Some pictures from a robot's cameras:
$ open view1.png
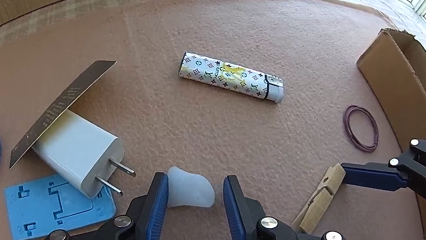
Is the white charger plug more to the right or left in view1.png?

Left

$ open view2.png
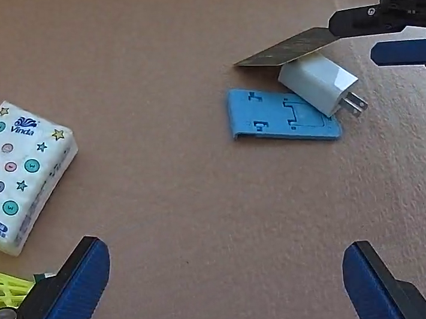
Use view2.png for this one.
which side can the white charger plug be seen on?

Right

